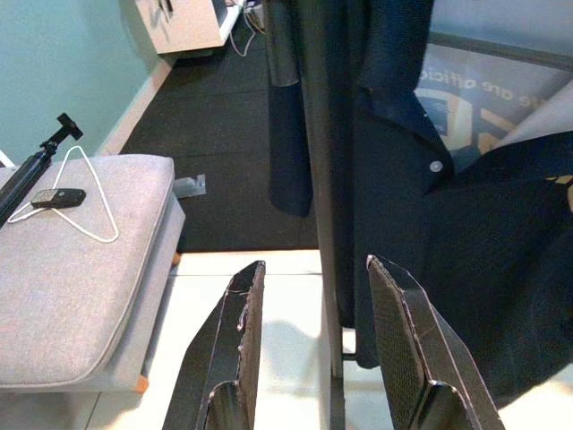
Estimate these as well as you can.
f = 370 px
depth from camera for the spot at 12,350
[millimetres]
The camera is 536 millimetres from the spot at 12,350.
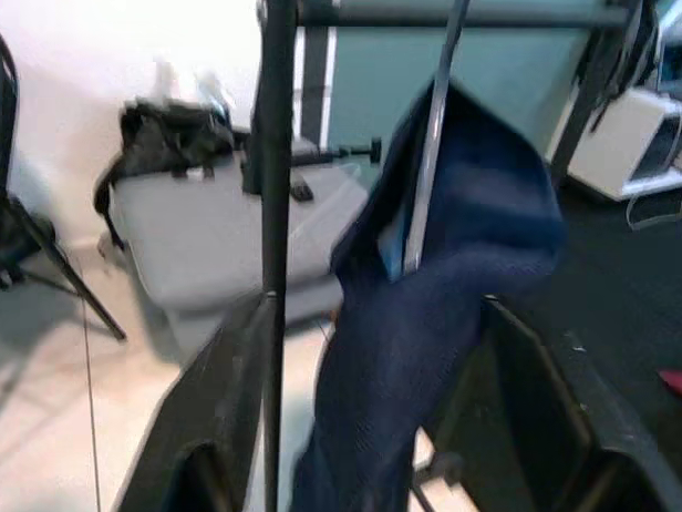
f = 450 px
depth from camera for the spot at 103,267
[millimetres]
The camera is 1160 millimetres from the spot at 103,267.
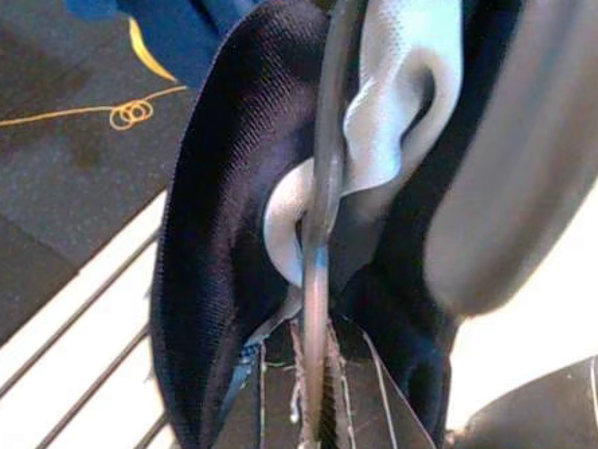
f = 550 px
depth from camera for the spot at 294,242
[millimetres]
The camera is 98 millimetres from the spot at 294,242.
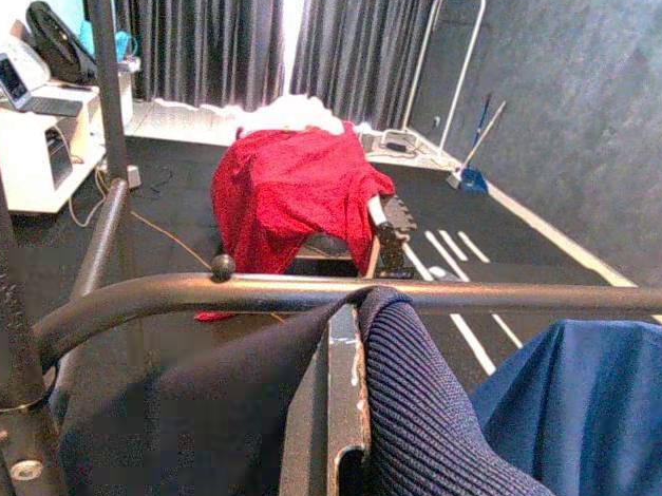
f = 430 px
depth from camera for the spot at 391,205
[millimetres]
The camera is 1387 millimetres from the spot at 391,205.
